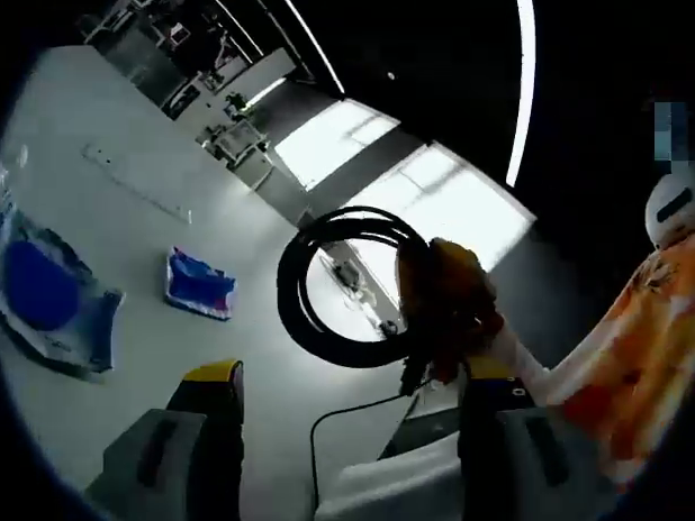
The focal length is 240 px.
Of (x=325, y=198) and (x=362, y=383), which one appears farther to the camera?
(x=325, y=198)

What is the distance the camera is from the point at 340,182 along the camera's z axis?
122.81 inches

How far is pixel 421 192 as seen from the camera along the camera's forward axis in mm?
2676

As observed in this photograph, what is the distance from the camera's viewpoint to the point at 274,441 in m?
0.232

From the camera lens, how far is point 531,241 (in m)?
1.943

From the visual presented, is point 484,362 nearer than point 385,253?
Yes

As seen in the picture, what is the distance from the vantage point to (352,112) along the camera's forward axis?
3.748 meters

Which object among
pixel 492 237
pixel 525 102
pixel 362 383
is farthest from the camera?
pixel 492 237

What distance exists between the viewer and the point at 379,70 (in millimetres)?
2595

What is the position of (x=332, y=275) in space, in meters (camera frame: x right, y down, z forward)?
(-0.090, 0.090, 1.414)

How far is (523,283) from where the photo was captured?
1.851 m

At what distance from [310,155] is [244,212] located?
10.578 ft

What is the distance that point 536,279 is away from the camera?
5.904 ft

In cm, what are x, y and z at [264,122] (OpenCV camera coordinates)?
(-191.3, -315.5, 456.9)

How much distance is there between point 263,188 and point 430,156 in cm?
237.8

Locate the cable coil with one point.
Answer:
(344,286)

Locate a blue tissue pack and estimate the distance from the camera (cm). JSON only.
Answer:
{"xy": [200, 286], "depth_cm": 31.1}

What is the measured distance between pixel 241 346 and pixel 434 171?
2.984m

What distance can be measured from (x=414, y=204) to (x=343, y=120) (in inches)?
90.33

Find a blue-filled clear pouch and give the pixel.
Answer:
(46, 295)
